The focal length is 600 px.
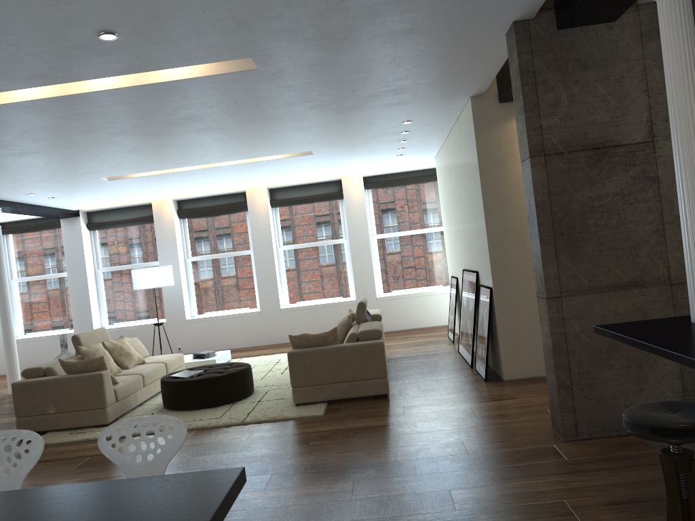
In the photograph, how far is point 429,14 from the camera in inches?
155

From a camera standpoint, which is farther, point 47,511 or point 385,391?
point 385,391

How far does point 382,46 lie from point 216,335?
8.19 m

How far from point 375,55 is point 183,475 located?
3454 mm

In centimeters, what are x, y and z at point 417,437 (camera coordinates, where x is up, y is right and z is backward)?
(-140, 55, -475)

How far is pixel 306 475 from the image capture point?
165 inches

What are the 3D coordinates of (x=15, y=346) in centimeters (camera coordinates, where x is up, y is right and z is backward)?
(-134, -516, -934)

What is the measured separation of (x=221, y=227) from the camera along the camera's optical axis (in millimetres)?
11881

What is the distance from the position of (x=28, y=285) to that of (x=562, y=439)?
36.5 feet

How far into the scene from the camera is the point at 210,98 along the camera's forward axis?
5.24m

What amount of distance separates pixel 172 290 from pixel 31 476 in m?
6.77

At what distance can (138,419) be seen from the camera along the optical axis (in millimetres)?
2885

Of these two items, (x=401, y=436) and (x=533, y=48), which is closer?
(x=533, y=48)

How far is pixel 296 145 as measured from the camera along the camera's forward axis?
7763 millimetres

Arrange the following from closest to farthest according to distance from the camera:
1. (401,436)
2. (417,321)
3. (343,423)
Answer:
(401,436)
(343,423)
(417,321)

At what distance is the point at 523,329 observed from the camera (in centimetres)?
629

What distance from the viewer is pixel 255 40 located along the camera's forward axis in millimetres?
4031

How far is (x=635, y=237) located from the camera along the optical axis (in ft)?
13.8

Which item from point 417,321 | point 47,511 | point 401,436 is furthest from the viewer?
point 417,321

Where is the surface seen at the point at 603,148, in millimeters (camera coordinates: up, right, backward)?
(788, 1797, -4222)

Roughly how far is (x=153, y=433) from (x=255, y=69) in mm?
3595

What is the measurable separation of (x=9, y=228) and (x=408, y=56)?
1027 centimetres

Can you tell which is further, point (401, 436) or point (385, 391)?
point (385, 391)
